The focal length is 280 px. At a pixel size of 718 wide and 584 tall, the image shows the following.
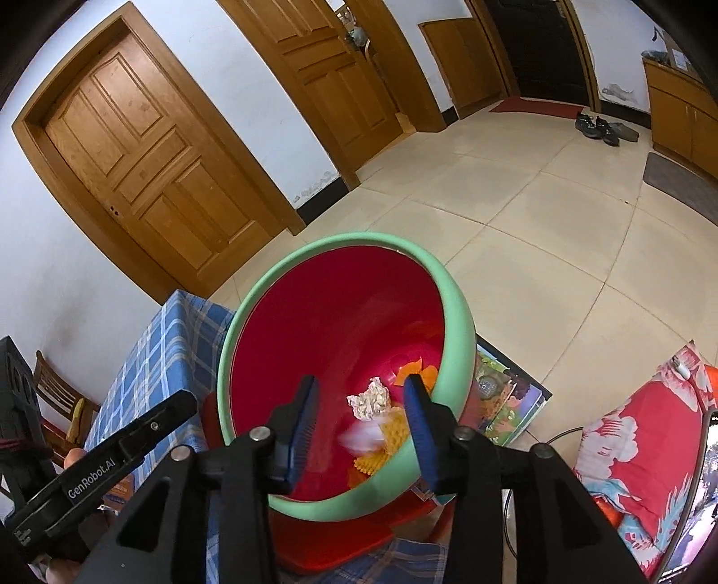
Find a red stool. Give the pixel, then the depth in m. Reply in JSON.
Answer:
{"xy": [341, 544], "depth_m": 0.195}

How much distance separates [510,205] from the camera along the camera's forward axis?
93.6cm

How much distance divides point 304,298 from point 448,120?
84.87 inches

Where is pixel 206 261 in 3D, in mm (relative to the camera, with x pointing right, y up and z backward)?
(-1005, 335, -1584)

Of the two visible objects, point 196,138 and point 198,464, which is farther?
point 196,138

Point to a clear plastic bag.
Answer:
(364, 438)

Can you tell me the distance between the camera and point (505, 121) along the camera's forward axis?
4.669ft

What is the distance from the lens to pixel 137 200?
3.748 feet

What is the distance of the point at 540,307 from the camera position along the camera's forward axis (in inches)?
25.86

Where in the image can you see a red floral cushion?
(637, 431)

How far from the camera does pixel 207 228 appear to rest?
1.489 metres

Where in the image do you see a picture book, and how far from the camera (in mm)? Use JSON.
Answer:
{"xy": [507, 400], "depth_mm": 334}

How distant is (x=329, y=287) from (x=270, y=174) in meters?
1.342

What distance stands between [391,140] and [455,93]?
2.256 ft

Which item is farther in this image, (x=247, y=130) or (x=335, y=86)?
(x=335, y=86)

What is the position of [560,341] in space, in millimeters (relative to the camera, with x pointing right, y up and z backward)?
(521, -75, -576)

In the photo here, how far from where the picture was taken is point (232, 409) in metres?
0.243

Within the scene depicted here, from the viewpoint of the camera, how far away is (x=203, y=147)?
47.44 inches

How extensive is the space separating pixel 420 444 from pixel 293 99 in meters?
1.657

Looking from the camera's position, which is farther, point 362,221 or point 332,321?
point 362,221

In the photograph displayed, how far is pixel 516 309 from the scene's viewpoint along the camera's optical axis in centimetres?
69.8
